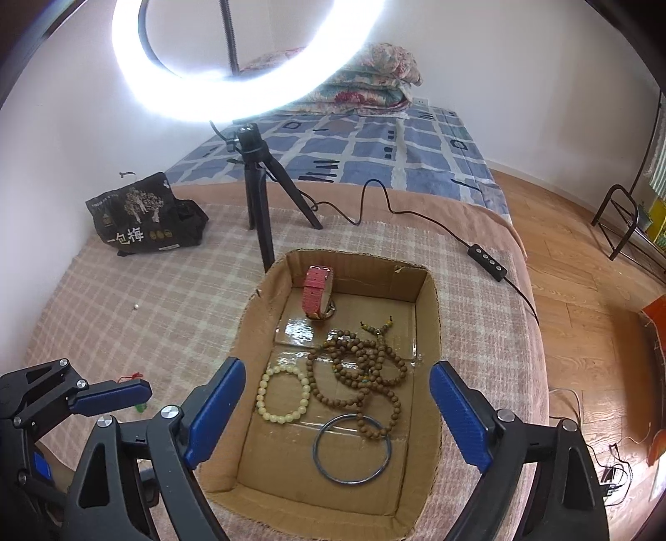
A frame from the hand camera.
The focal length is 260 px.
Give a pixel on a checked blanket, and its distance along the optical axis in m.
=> 146,291, 0.330 metres
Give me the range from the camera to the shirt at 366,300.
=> I can't spot any shirt.
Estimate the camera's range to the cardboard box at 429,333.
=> About 0.234 metres from the camera.
